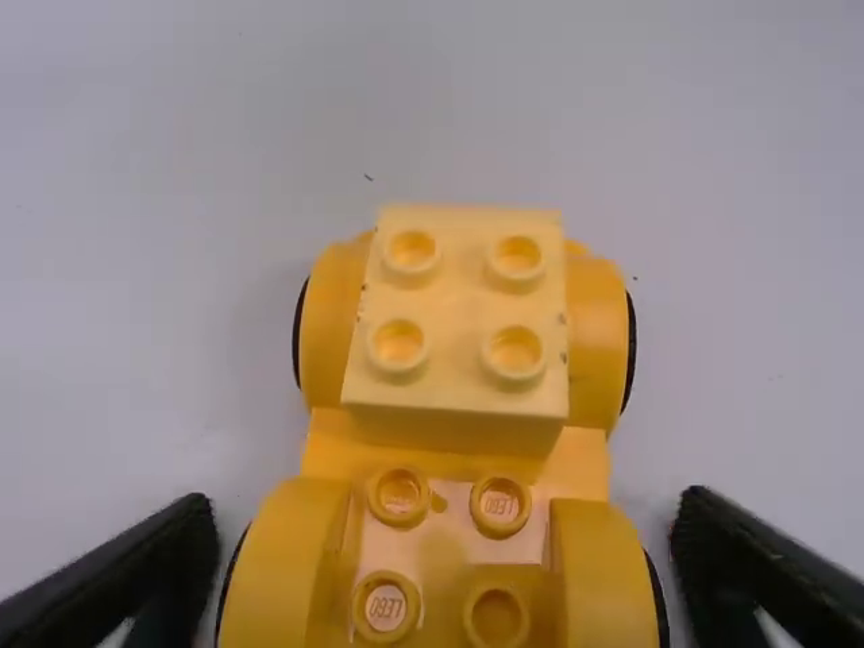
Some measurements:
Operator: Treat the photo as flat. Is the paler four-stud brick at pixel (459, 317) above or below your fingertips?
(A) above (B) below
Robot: A
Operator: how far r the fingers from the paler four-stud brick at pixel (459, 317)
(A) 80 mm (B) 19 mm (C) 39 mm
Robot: C
